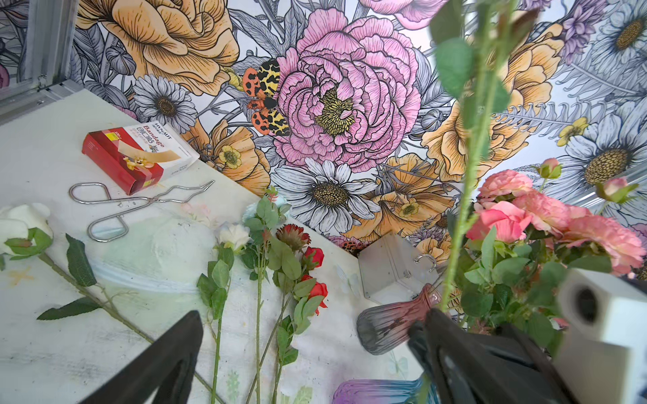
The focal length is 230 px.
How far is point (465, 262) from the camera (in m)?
0.368
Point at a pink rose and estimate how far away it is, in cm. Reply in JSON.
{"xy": [504, 216], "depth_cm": 33.2}
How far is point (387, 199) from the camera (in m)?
0.680
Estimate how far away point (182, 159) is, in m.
0.471
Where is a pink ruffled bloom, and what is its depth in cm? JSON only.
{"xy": [349, 97], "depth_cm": 49.4}
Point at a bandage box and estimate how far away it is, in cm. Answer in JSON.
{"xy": [142, 153], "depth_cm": 41.3}
